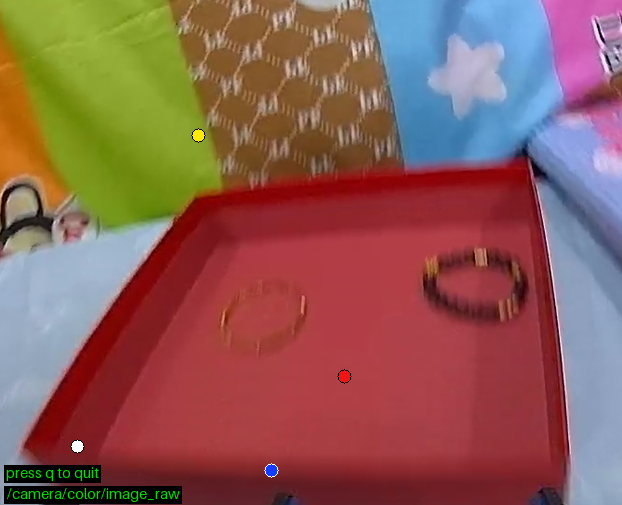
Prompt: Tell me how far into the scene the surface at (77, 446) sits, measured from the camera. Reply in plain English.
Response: Along the camera's viewing axis, the surface at (77, 446) is 10.9 inches out.

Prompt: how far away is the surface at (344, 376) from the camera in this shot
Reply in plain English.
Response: Measured from the camera, the surface at (344, 376) is 11.6 inches away.

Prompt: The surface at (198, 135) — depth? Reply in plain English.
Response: The surface at (198, 135) sits 17.5 inches from the camera.

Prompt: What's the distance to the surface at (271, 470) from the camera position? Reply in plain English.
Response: The surface at (271, 470) lies at roughly 7.6 inches from the camera.

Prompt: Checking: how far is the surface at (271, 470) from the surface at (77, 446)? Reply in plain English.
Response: Measured in 3D, the distance from the surface at (271, 470) to the surface at (77, 446) is 5.6 inches.

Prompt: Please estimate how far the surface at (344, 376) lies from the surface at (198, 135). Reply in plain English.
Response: In the real scene, the surface at (344, 376) and the surface at (198, 135) are separated by 9.5 inches, point to point.

